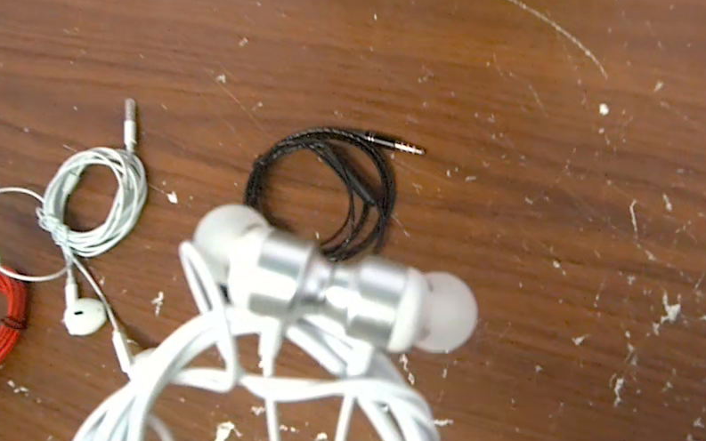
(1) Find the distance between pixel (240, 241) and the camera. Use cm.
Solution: ~10.8 cm
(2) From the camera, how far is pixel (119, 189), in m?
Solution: ~0.323 m
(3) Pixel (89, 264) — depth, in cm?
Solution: ~32.3 cm
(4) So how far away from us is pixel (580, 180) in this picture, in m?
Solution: ~0.273 m
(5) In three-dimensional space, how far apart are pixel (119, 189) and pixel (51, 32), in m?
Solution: ~0.147 m
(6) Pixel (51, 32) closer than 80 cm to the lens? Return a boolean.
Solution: true
